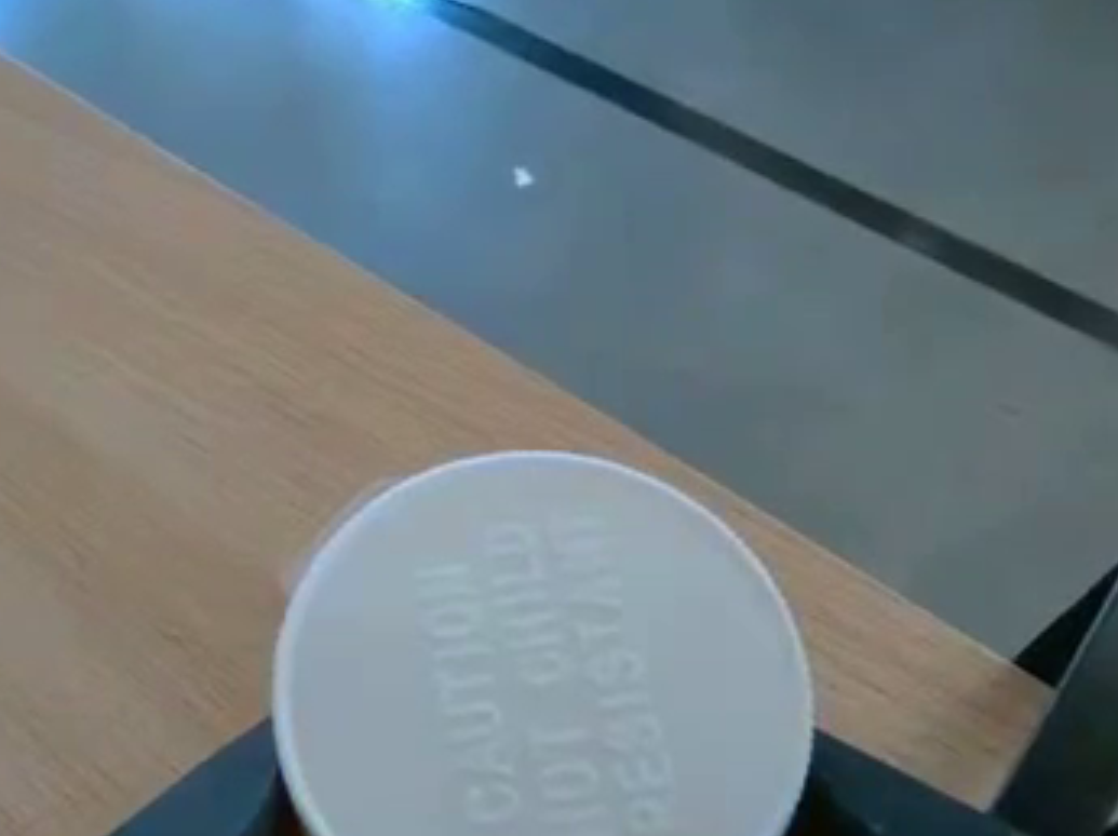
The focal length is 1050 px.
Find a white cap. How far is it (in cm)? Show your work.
Pixel: (542, 698)
Edges: (292, 804), (799, 635)
Size in pixels = √((799 - 292)² + (804 - 635)²) = 534 px
Actual size ≈ 4.3 cm
Depth = focal length · actual size / size in pixels = 1050 · 4.3 / 534 = 8.5 cm
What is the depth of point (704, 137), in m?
1.663
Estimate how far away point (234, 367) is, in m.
0.186
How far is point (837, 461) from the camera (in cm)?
132.3
